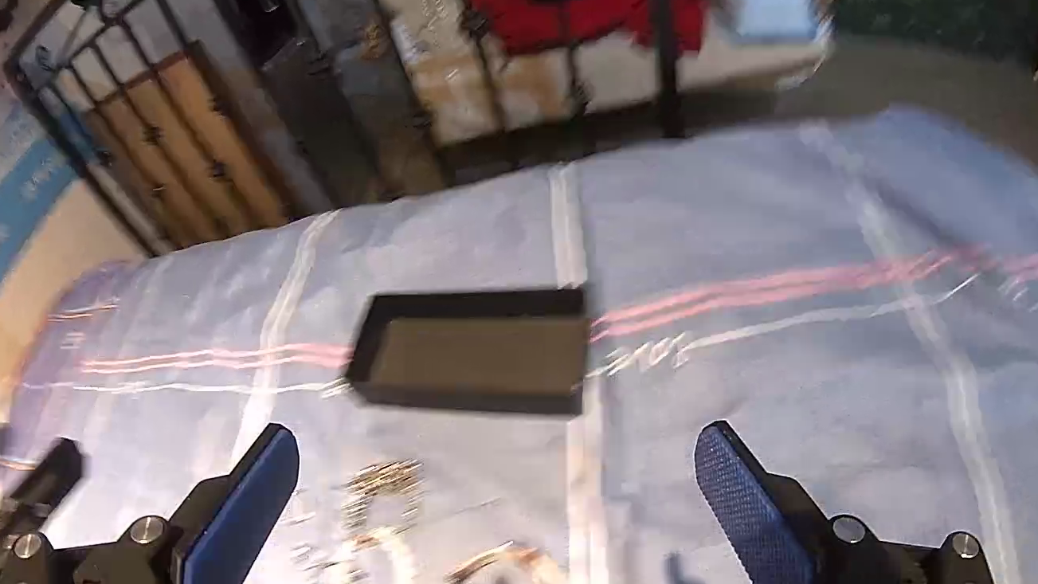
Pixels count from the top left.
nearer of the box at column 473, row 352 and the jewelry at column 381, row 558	jewelry
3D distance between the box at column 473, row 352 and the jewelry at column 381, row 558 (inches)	7.4
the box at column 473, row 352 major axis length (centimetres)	20.3
